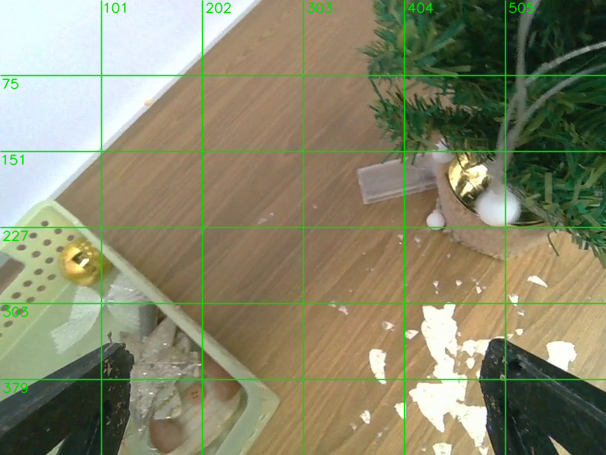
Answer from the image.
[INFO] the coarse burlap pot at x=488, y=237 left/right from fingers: right by 13.7 centimetres
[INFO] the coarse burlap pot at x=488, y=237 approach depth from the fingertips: 17.3 centimetres
